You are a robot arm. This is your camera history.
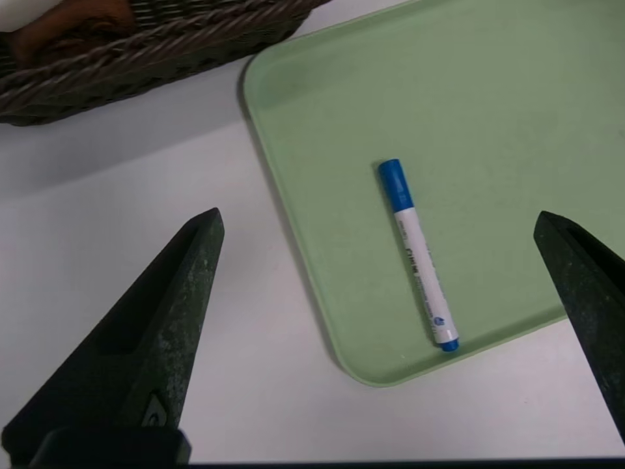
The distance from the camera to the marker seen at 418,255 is 29.7 cm.
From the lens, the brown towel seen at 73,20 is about 27.6 cm away.
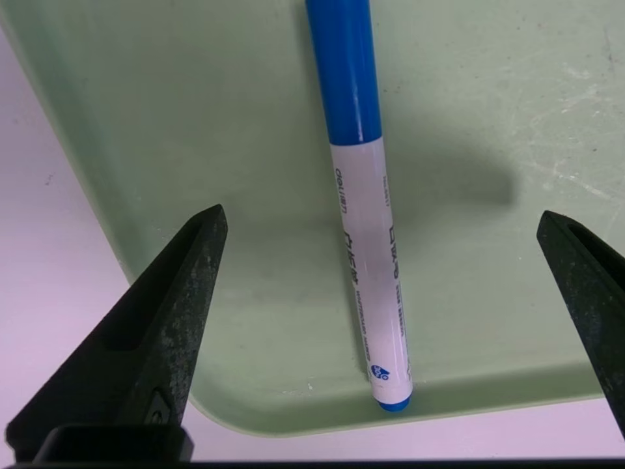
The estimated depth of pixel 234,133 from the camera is 13.3 cm.
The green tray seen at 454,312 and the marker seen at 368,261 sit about 4.8 cm from each other.
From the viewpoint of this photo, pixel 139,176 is 14.2 cm away.
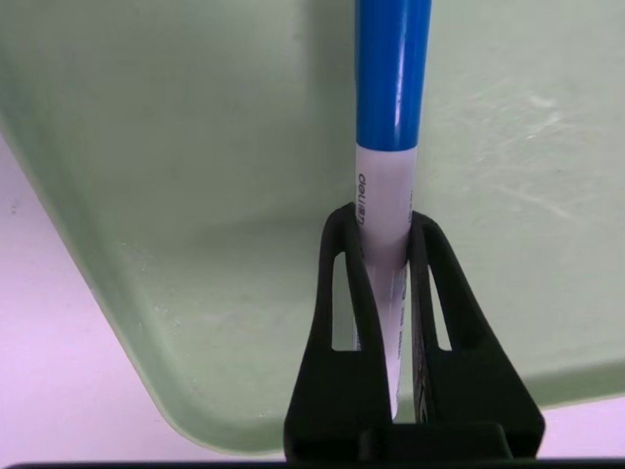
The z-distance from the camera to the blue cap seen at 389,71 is 10.8 cm.
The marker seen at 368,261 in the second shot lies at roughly 13.2 cm from the camera.
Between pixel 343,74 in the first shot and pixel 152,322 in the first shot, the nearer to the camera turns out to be pixel 152,322 in the first shot.
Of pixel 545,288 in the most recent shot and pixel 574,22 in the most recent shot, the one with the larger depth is pixel 545,288 in the most recent shot.
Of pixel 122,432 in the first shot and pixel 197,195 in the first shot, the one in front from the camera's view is pixel 122,432 in the first shot.
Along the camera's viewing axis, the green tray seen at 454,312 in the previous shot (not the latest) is 15.5 cm out.
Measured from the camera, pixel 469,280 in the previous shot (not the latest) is 14.9 cm away.
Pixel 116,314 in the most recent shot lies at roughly 16.2 cm from the camera.
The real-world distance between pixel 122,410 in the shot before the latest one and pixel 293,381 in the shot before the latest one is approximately 11.7 cm.
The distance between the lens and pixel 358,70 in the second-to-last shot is 10.8 cm.
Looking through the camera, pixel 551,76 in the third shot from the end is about 31.9 cm away.
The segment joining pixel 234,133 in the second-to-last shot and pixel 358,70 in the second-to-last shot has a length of 4.5 cm.
